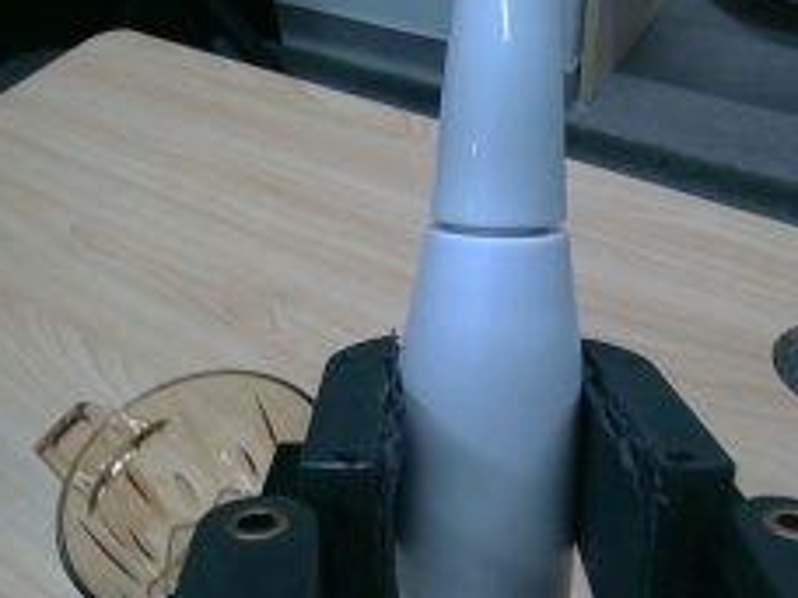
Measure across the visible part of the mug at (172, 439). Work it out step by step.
Real size ≈ 6.8 cm
Endpoints: (63, 562), (233, 372)
Apparent size = sqrt((233 - 63)^2 + (562 - 372)^2) = 255 px
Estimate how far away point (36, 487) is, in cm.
32.2
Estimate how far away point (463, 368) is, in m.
0.086
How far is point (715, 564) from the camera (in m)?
0.074
